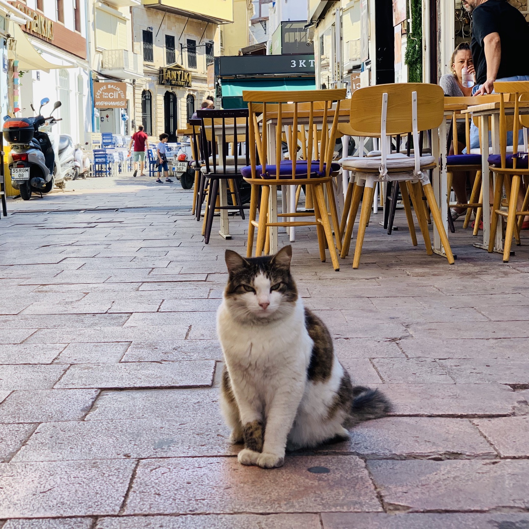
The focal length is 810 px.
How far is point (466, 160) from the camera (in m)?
6.16
